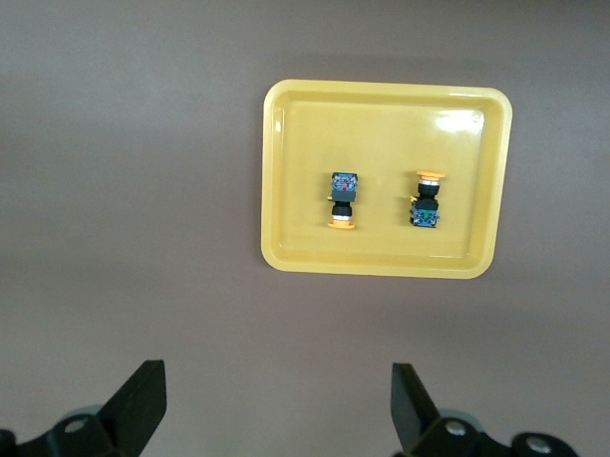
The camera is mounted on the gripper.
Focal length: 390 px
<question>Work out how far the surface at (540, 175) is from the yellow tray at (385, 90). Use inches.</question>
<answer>about 10.2 in</answer>
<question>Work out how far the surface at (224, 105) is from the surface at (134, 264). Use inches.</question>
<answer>about 10.9 in</answer>
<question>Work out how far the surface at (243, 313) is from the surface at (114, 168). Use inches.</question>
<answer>about 11.4 in</answer>
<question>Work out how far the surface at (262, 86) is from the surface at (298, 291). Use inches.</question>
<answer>about 12.0 in</answer>
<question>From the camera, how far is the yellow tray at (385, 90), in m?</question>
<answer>about 0.519 m</answer>
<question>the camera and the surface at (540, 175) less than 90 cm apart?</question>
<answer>yes</answer>
